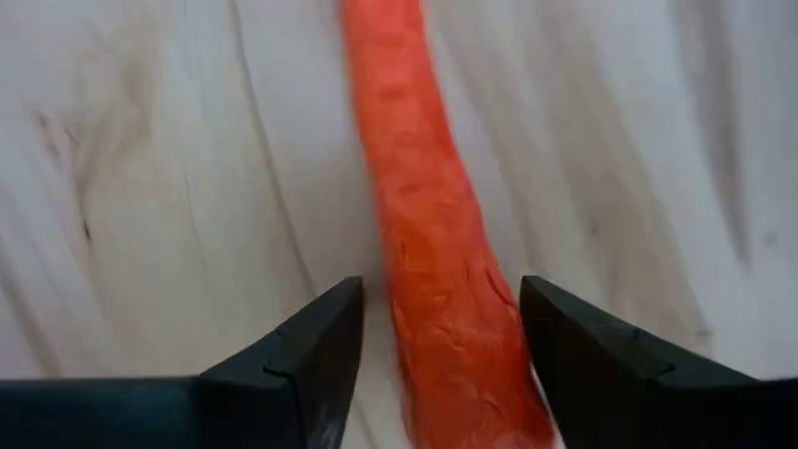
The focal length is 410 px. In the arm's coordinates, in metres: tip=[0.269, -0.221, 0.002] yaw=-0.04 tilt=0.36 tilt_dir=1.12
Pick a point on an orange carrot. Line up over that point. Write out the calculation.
Orange carrot: at (429, 225)
Spot straight below the gripper: (445, 295)
Error right in the image ~ -0.009 m
Error up in the image ~ 0.019 m
Image right, in the arm's axes = (cos(yaw), sin(yaw)) = (cos(-0.04), sin(-0.04)) = (0.999, -0.040)
Image up, in the arm's axes = (-sin(yaw), cos(yaw)) = (0.040, 0.999)
Move = error right * image right + error up * image up = -0.009 * (0.999, -0.040) + 0.019 * (0.040, 0.999) = (-0.008, 0.019) m
Target = tip + move = (0.269, -0.221) + (-0.008, 0.019) = (0.261, -0.202) m
Length of the move = sqrt((-0.008)**2 + 0.019**2) = 0.021 m
Already lined up (within 0.02 m)? 0.021 >= 0.02, so no
